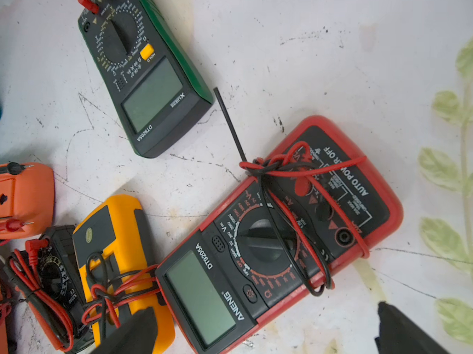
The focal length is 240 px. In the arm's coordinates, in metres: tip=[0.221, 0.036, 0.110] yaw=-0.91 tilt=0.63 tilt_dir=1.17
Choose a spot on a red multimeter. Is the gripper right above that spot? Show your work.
Red multimeter: at (275, 234)
Going straight down, the gripper lands at: (295, 277)
Error right in the picture: about -0.012 m
Error up in the picture: about 0.026 m
Picture right, in the arm's axes = (cos(yaw), sin(yaw)) = (cos(-0.91), sin(-0.91)) = (0.614, -0.790)
Picture up, in the arm's axes = (-sin(yaw), cos(yaw)) = (0.790, 0.614)
Move = error right * picture right + error up * picture up = -0.012 * (0.614, -0.790) + 0.026 * (0.790, 0.614) = (0.013, 0.025) m
Target = tip + move = (0.221, 0.036) + (0.013, 0.025) = (0.234, 0.061) m
Length of the move = sqrt(0.013^2 + 0.025^2) = 0.028 m
Lined up (within 0.02 m)? 0.028 >= 0.02, so no
